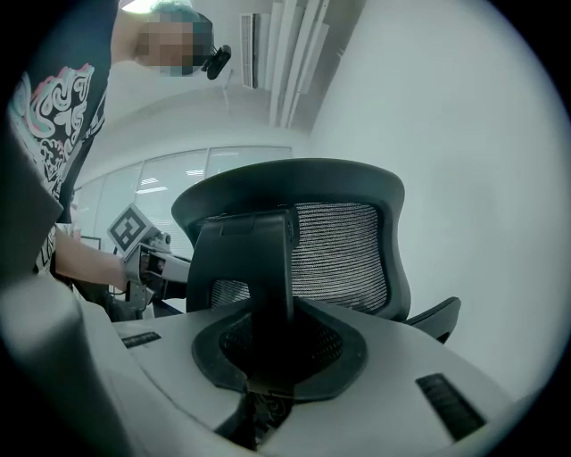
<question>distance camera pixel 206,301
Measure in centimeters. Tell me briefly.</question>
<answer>Pixel 206,301 appears at a camera distance of 8.8 cm.</answer>
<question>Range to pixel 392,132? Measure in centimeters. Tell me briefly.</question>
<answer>In this image, the depth of pixel 392,132 is roughly 49.7 cm.</answer>
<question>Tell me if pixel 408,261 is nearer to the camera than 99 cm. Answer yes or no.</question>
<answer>yes</answer>
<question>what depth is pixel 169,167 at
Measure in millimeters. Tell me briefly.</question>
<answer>Looking through the camera, pixel 169,167 is about 1356 mm away.</answer>
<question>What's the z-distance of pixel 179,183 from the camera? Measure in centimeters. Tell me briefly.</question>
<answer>Relative to the camera, pixel 179,183 sits at a depth of 135.0 cm.</answer>
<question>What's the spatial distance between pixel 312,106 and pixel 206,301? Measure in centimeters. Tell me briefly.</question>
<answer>Measured in 3D, the distance from pixel 312,106 to pixel 206,301 is 228.4 cm.</answer>
